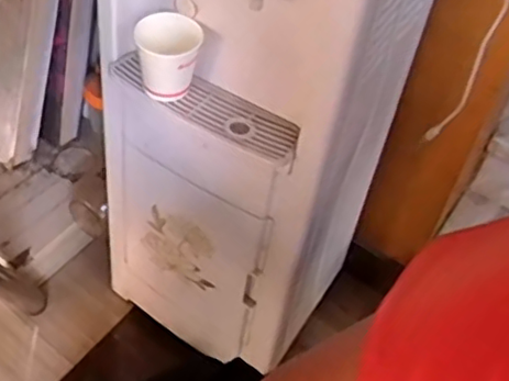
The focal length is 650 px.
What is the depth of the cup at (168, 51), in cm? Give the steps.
Edge pixels: (168, 11), (168, 102)
True size ≈ 9.3 cm
Apparent size = 102 − 11 = 91 px
Distance from the camera = focal length × true size / apparent size = 650 × 9.3 / 91 = 66.4 cm
